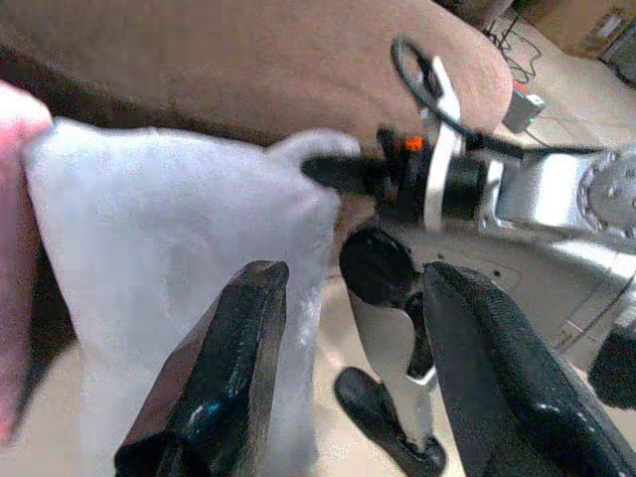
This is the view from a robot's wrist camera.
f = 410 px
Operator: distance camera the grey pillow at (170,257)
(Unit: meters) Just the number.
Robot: 0.301
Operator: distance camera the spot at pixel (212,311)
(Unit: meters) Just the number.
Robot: 0.073
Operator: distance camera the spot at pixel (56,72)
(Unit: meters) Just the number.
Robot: 0.288
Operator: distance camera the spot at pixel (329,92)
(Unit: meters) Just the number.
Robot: 0.347
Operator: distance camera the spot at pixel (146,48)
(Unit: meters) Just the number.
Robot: 0.300
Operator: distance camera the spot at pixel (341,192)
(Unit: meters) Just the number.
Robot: 0.312
